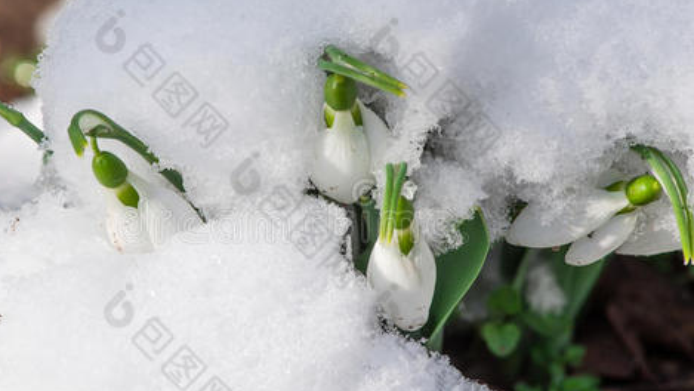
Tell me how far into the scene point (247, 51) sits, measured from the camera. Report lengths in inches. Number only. 10.5
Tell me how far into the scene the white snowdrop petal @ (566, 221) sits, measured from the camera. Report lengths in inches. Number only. 10.8
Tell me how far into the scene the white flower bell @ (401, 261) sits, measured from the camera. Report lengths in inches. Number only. 10.1
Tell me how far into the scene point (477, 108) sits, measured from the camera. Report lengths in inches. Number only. 10.7
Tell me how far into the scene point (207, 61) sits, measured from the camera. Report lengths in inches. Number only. 10.5
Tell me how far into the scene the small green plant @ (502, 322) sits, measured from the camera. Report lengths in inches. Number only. 12.9
